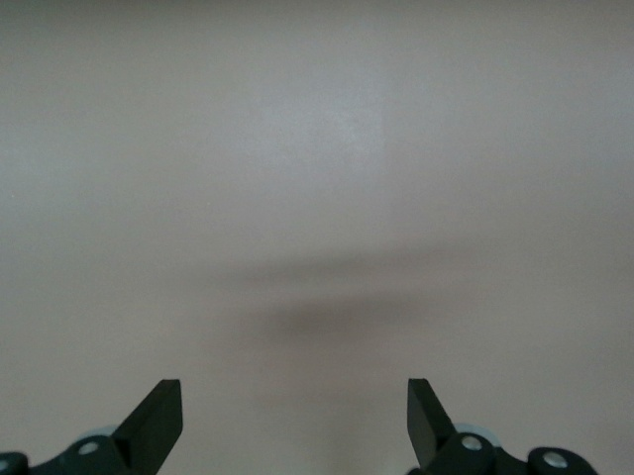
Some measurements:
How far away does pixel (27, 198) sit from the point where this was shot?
59.1cm.

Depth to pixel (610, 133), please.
54.3cm.

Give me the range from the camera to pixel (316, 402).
62.4cm.

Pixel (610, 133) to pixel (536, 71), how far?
13.9cm.

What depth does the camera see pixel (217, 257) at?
59.4cm.

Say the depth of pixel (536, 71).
53.4cm.

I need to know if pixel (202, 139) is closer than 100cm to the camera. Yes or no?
Yes.

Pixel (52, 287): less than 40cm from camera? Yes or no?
No.

